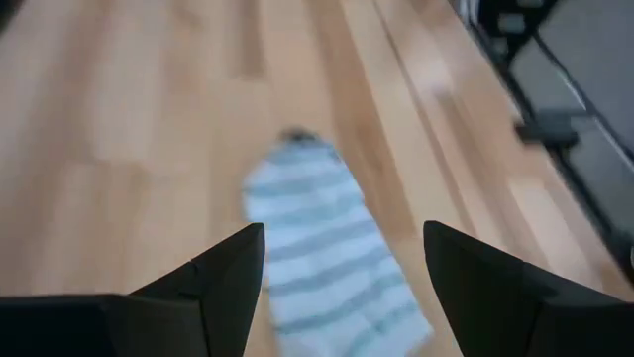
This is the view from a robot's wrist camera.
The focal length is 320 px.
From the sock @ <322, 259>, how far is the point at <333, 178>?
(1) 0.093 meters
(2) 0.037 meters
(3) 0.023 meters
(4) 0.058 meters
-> 4
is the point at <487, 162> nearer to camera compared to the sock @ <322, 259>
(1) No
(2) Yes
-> 1
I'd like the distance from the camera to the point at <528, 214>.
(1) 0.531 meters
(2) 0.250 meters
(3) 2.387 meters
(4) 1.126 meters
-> 2
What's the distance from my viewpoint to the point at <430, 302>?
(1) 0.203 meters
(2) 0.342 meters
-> 1
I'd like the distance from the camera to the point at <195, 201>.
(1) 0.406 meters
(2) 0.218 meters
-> 2
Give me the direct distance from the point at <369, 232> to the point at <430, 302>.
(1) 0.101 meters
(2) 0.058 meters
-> 2
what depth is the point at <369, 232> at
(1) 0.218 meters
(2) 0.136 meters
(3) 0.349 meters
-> 1
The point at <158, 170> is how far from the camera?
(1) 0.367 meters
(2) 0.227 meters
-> 2
